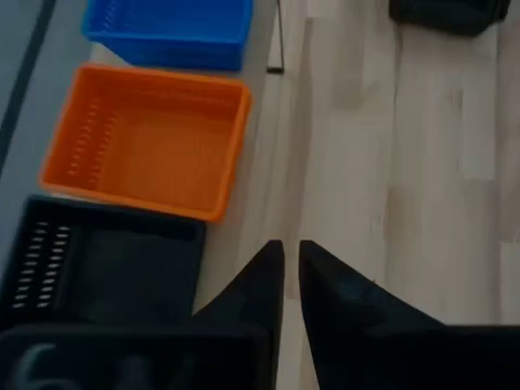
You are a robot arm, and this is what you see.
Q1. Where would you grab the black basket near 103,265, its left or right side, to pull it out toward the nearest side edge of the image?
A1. left

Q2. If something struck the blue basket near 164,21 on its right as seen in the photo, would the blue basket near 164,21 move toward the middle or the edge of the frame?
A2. the edge

